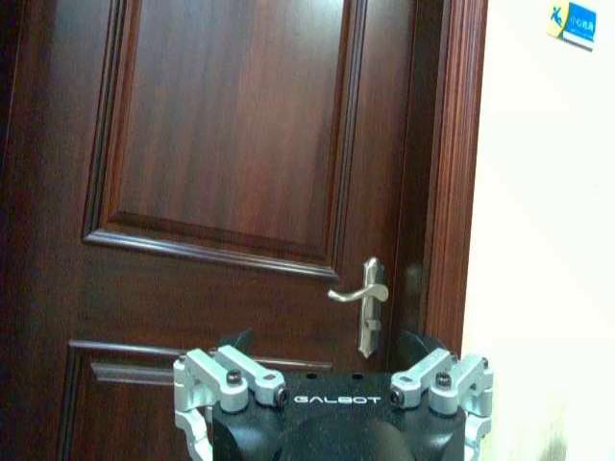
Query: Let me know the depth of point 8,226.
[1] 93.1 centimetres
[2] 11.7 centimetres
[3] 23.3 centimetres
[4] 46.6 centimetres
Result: 4
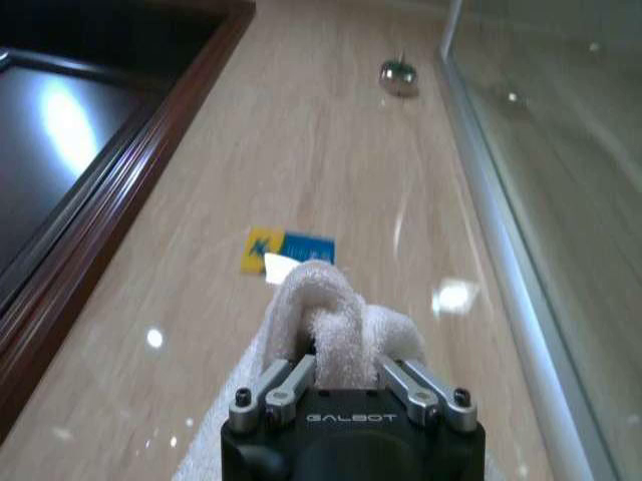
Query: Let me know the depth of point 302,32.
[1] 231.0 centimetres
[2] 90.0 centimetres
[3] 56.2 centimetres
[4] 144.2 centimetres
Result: 2
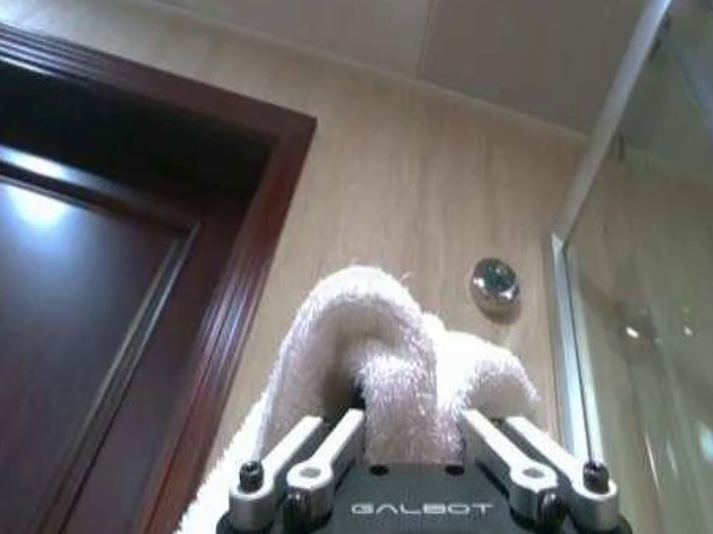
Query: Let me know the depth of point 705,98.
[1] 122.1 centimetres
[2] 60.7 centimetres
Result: 2
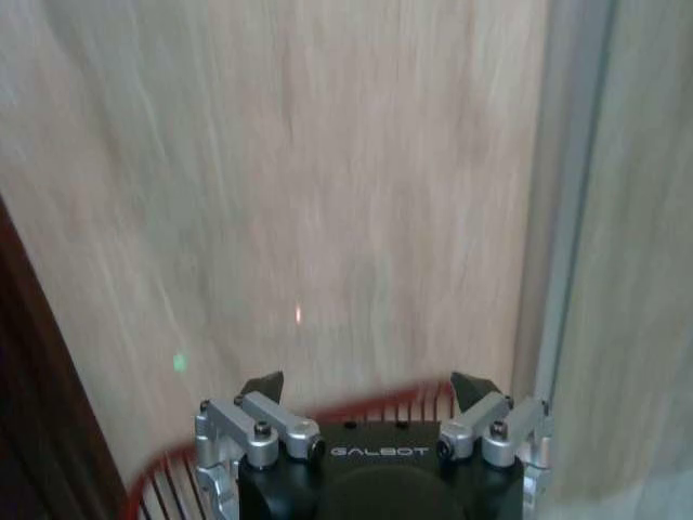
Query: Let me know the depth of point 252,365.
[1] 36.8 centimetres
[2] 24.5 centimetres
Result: 1
